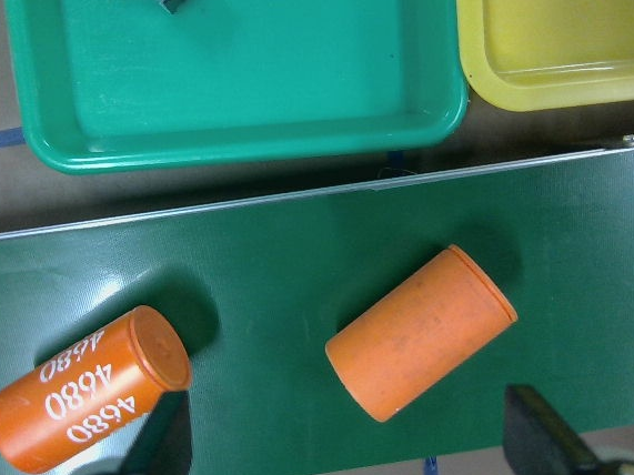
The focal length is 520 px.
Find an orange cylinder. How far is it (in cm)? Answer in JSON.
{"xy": [107, 380], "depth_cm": 23.2}
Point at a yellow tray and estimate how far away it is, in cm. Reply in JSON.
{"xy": [559, 21], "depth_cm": 31.4}
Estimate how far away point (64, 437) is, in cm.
24.0
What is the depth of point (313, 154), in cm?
29.7
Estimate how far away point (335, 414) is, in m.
0.273
